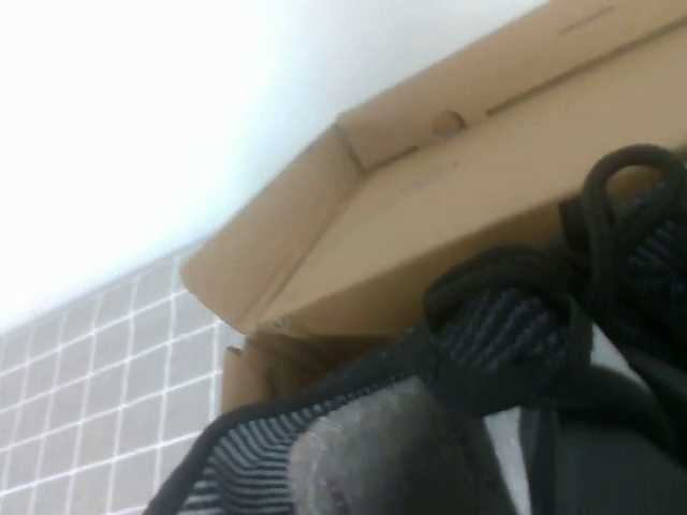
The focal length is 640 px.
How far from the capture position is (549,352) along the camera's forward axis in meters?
0.09

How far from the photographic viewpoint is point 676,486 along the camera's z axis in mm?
70

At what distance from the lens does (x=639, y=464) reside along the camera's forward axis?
75 millimetres

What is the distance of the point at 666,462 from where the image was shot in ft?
0.25

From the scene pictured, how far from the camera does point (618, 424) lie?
0.279ft

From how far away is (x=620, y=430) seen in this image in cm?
8.3

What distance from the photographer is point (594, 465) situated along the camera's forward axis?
75 mm

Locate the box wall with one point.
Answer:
[429,205]

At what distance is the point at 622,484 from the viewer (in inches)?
2.77
